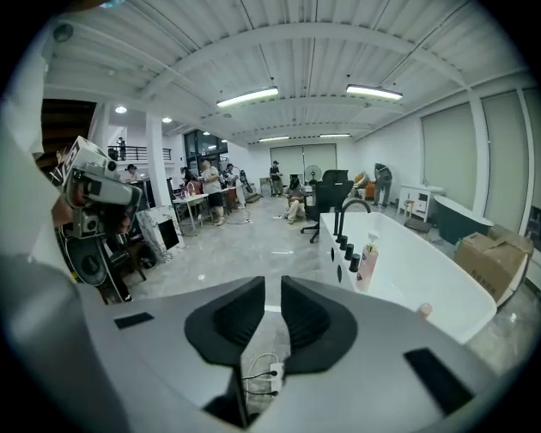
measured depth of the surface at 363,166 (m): 4.80
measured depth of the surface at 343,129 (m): 3.80
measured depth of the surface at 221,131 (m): 3.93
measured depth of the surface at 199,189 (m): 2.96
